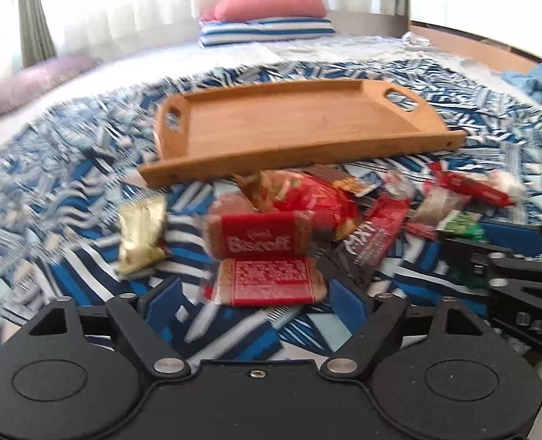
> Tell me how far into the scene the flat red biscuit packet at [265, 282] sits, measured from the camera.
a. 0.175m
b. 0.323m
a.
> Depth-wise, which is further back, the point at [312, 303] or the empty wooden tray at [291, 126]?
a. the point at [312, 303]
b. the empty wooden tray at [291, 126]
b.
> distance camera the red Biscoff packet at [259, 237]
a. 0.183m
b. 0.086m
a.
